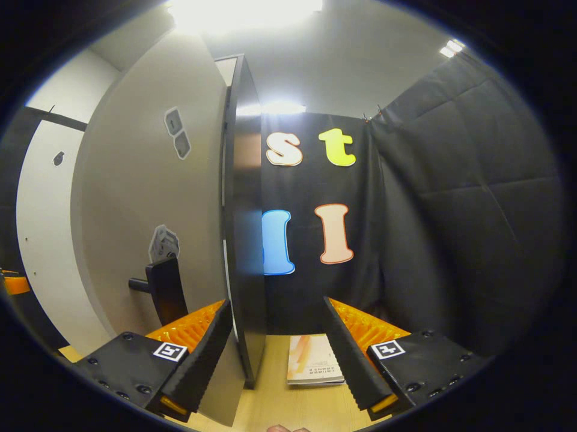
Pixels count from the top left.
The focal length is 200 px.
Of the thin booklet near (313,360) and the spot at pixel (148,152), which sits deeper in the scene?
thin booklet near (313,360)
From the camera's point of view, is the spot at pixel (247,154) more than 20 inches away?
nope
Work out how far the spot at pixel (145,126) is from the thin booklet near (313,360). Use inches. Number only.
27.7
How do the spot at pixel (296,138) and the spot at pixel (145,126) compare, which is closer to the camera?
spot at pixel (145,126)
Along the viewing direction, how far away is the spot at pixel (128,221) (inches)? Number only.
3.7
Compute the norm of the vector from the spot at pixel (128,221) to the spot at pixel (247,154). Use inches. Number only.
13.8
Depth estimate for the spot at pixel (424,264), please. Use inches. Number only.
22.4
What's the camera's distance to the spot at pixel (157,128) (inches)? Number only.
4.6
